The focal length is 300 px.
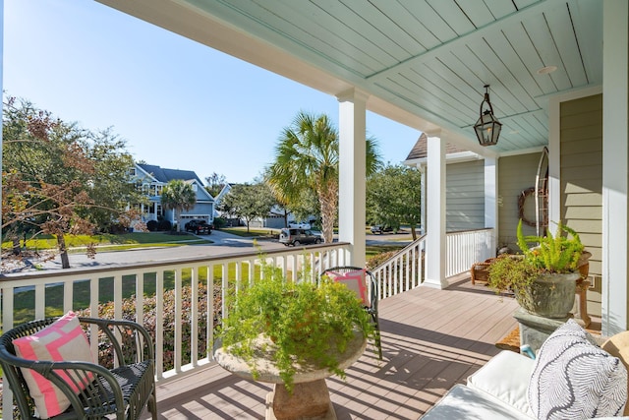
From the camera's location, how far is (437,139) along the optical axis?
5.13 meters

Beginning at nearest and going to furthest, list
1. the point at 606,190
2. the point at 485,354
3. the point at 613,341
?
the point at 613,341 < the point at 606,190 < the point at 485,354

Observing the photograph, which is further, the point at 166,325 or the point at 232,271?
the point at 232,271

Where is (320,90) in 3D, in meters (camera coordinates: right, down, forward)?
(0.07, -1.40, 3.52)

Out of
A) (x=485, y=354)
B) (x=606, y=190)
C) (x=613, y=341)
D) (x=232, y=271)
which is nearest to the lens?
(x=613, y=341)

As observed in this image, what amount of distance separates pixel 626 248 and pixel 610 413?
150 cm

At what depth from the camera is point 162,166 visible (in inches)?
1005

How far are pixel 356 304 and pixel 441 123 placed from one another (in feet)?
14.5

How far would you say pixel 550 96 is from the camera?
4.06 m

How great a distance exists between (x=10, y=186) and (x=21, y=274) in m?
3.31

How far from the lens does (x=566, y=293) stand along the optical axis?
2.30m

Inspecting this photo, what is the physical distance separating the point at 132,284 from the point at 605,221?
10923 mm

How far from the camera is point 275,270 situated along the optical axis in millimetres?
1584

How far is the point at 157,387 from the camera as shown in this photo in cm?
223

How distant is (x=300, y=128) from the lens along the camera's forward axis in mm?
6238

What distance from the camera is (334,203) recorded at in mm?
6629

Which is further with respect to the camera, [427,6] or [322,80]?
[322,80]

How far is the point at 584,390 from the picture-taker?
1.06 metres

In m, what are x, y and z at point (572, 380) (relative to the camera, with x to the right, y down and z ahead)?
(0.95, 0.62, 1.10)

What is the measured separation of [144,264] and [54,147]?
4.67m

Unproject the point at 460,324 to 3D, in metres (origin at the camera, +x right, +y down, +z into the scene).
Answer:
(1.73, 1.35, 3.57)

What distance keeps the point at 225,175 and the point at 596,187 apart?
34784mm
